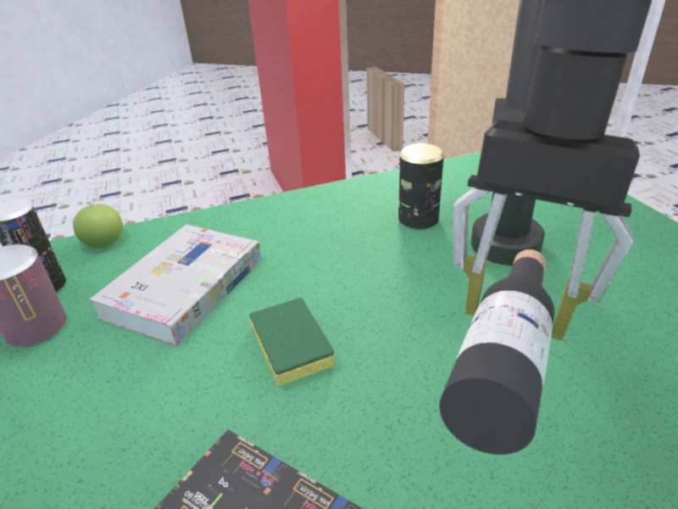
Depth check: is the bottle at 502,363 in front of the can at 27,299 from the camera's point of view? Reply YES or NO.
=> YES
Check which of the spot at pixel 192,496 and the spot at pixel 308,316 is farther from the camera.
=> The spot at pixel 308,316 sits farther back.
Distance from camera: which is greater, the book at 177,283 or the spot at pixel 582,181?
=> The book at 177,283 is more distant.
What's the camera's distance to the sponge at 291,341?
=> The camera is 589 mm from the sponge at 291,341.
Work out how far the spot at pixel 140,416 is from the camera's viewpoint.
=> 541 mm.
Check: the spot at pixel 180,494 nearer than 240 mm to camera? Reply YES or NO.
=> NO
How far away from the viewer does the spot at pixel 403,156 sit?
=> It's roughly 761 mm from the lens.
